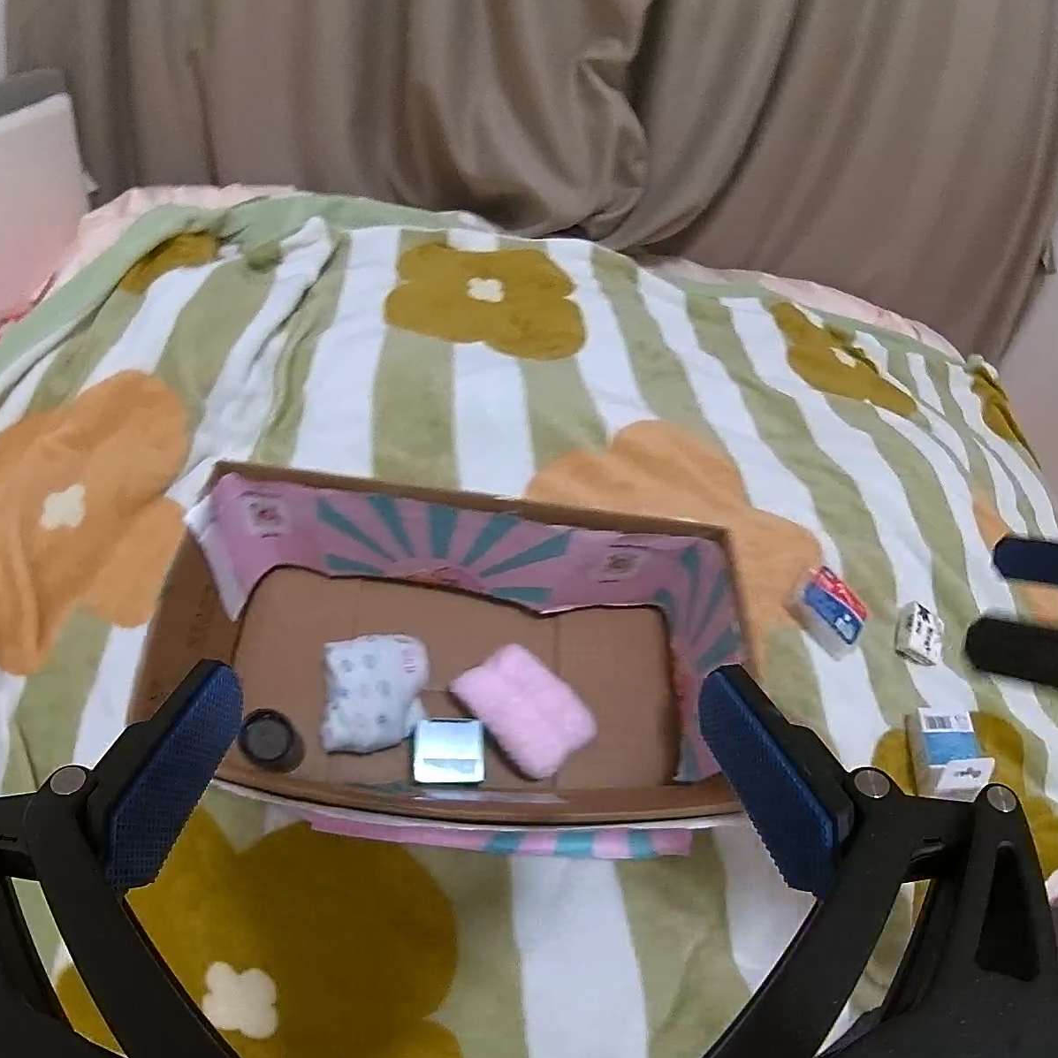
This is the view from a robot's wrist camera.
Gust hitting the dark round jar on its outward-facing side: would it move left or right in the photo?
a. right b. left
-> a
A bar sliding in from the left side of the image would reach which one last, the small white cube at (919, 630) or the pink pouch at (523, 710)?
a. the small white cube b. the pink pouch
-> a
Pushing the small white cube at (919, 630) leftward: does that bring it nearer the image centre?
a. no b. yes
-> b
